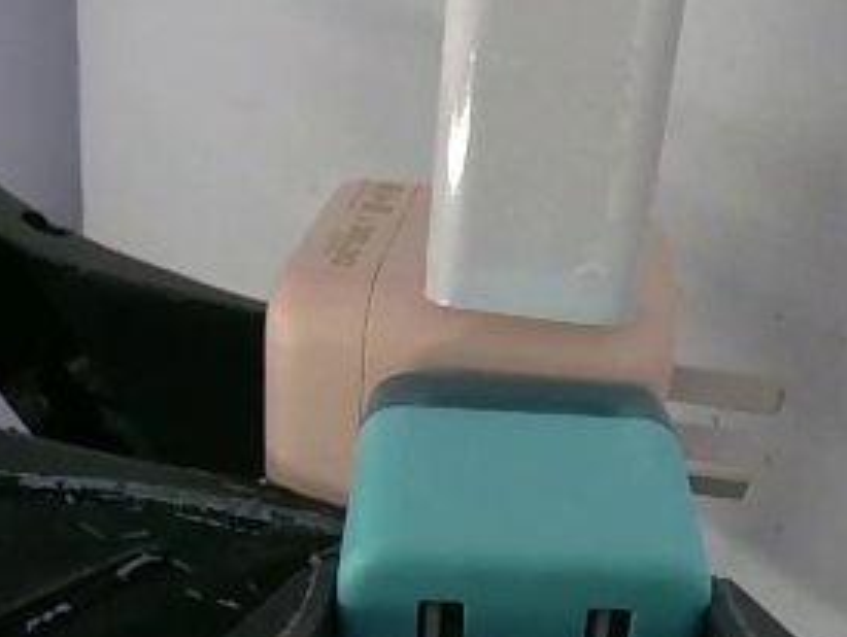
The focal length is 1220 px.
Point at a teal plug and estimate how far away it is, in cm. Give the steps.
Position in the image: (523, 589)
Opposite edges: (346, 547), (707, 565)
Span in pixels = √((707 − 346)² + (565 − 547)²) = 361 px
Actual span ≈ 3.8 cm
Depth = focal length × actual span ÷ span in pixels = 1220 × 3.8 ÷ 361 = 12.8 cm
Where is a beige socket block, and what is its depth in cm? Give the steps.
Position in the image: (350, 320)
Opposite edges: (267, 341), (672, 341)
Span in pixels = 672 − 267 = 405 px
Actual span ≈ 5.5 cm
Depth = focal length × actual span ÷ span in pixels = 1220 × 5.5 ÷ 405 = 16.6 cm
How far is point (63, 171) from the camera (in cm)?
67.9
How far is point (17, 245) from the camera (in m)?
0.216
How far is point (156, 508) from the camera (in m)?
0.167
